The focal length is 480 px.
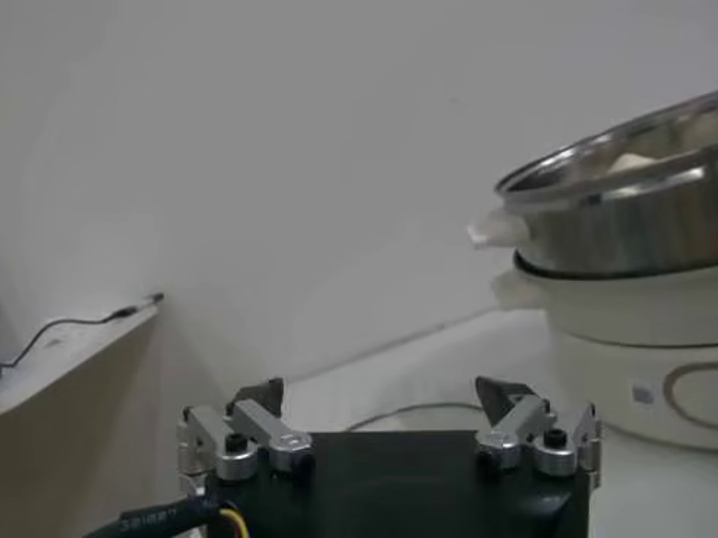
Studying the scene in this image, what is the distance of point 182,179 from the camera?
755 millimetres

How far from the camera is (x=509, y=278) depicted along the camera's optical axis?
439 mm

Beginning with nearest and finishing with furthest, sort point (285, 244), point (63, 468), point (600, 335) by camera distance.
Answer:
point (600, 335) < point (285, 244) < point (63, 468)

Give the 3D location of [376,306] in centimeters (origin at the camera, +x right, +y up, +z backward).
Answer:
(2.8, -6.1, -78.4)

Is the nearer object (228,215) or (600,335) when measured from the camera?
(600,335)

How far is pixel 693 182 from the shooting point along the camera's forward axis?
285 millimetres

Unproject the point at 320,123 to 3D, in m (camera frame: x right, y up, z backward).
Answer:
(-0.057, 0.218, -0.727)

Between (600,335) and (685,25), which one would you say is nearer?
(600,335)

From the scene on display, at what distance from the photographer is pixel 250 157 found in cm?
74.3

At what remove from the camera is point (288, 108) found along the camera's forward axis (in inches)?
28.56

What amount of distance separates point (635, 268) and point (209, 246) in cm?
62.4

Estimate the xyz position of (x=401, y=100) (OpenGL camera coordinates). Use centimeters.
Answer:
(6.2, 24.8, -71.5)

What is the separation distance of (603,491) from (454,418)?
0.181 metres

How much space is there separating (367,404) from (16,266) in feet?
2.100

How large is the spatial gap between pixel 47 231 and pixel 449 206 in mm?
655

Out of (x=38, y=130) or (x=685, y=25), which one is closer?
(x=685, y=25)

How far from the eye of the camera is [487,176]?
73.3 centimetres

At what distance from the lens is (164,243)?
2.554ft

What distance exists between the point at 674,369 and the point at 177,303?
2.298 feet

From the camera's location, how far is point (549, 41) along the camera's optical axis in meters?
0.689

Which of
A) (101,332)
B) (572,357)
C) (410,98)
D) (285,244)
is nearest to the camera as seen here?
(572,357)

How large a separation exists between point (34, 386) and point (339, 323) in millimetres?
432

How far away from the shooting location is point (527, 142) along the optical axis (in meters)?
0.719
